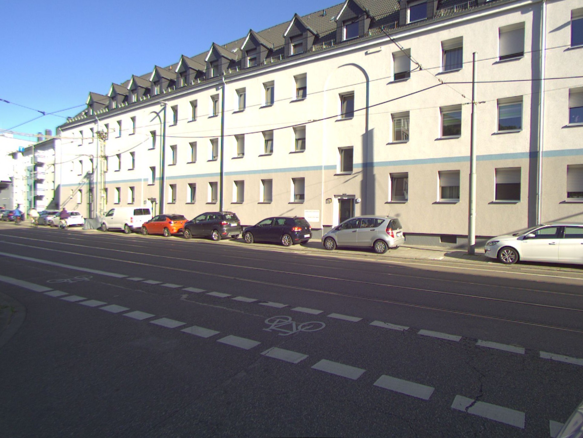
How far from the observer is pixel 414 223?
1815 centimetres

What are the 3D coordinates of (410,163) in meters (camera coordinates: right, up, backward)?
(6.11, 2.73, -18.22)

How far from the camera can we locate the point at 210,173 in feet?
88.7

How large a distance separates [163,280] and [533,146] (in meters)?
15.5

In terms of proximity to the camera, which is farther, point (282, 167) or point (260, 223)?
point (282, 167)

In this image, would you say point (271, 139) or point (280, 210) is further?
point (271, 139)

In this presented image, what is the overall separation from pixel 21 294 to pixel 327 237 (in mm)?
12143

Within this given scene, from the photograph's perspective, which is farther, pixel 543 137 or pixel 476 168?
pixel 476 168

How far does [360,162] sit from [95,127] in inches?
1223

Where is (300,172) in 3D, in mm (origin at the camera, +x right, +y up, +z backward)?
(577, 2783, -22241)

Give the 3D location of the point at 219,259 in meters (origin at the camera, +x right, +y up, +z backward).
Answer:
(-2.30, -1.26, -11.81)

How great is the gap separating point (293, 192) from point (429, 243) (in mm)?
8885

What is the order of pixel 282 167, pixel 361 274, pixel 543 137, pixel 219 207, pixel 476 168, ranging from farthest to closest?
pixel 219 207 → pixel 282 167 → pixel 476 168 → pixel 543 137 → pixel 361 274

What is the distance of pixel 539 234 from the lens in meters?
12.0

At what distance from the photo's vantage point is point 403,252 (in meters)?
15.3

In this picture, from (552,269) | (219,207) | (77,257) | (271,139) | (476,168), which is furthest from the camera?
(219,207)

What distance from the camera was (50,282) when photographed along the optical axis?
8.31m

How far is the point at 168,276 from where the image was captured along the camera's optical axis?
8834mm

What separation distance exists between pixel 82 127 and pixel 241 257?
120ft

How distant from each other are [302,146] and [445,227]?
10118 millimetres

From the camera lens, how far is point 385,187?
1904 cm

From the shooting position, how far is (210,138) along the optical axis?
27.1 meters

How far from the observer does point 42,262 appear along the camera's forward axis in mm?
11382
